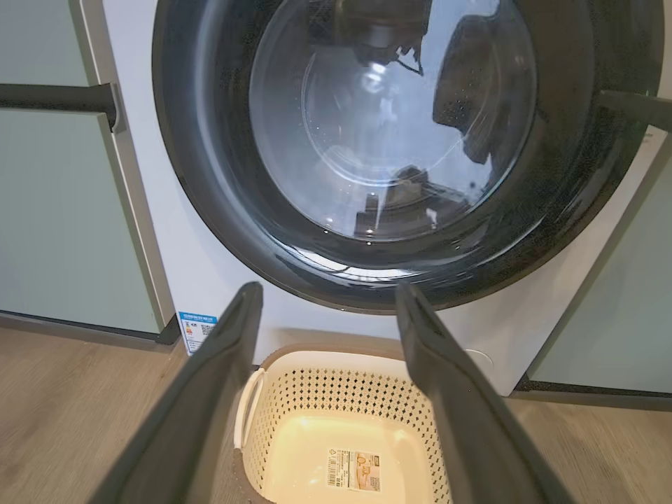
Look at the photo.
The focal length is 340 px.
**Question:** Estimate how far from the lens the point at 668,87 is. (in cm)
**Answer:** 31.9

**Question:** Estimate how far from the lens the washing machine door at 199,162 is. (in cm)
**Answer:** 38.8

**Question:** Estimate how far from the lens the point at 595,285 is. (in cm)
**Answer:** 46.6

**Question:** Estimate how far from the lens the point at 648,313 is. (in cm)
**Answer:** 48.5

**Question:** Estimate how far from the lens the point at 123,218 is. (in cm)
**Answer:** 47.8

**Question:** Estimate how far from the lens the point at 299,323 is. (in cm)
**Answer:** 56.1

